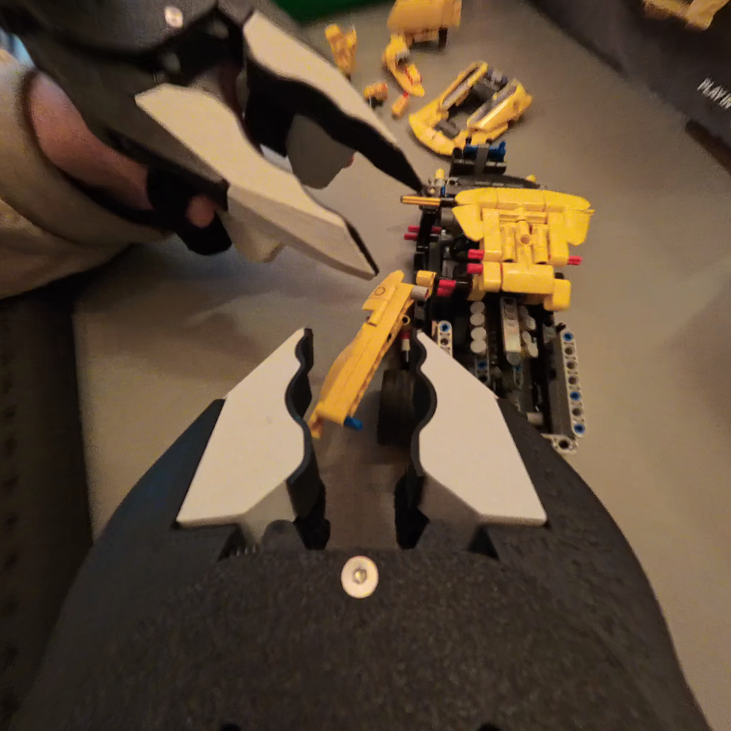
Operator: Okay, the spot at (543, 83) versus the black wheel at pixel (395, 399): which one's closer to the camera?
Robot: the black wheel at pixel (395, 399)
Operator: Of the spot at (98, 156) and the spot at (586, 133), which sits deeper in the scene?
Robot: the spot at (586, 133)
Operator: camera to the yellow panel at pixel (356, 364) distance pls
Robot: 15.3 cm
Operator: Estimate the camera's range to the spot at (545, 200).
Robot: 16.1 cm
